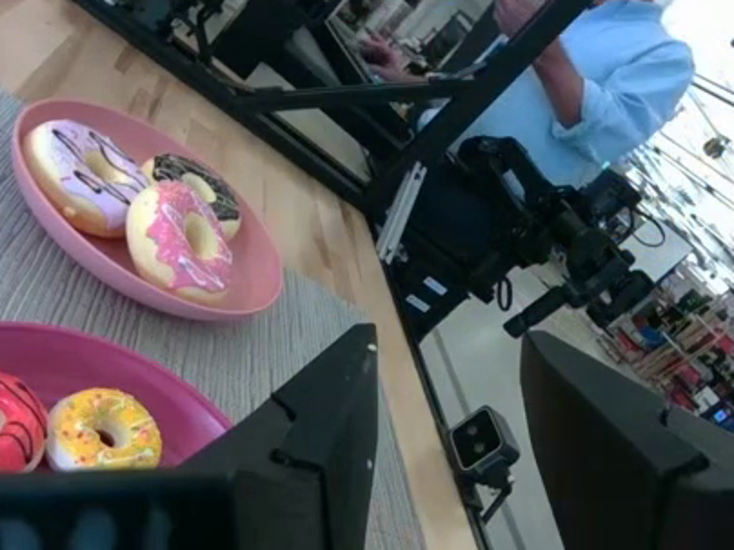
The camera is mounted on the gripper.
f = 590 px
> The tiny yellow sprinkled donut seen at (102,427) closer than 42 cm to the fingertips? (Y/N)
Y
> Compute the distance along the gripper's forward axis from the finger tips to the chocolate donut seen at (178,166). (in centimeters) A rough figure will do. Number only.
34
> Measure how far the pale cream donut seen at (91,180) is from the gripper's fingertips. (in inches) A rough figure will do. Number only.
12
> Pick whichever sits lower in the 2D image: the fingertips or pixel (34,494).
pixel (34,494)
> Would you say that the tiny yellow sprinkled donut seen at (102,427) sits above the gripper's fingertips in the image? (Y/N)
N
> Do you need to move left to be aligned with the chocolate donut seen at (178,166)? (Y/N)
Y
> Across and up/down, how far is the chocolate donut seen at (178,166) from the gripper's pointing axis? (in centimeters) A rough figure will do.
left 18 and down 4
